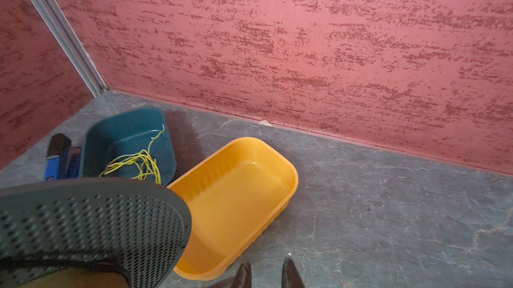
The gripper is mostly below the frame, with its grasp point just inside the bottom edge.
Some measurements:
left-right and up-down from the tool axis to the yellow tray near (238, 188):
left: 4.7 centimetres, then down: 17.5 centimetres
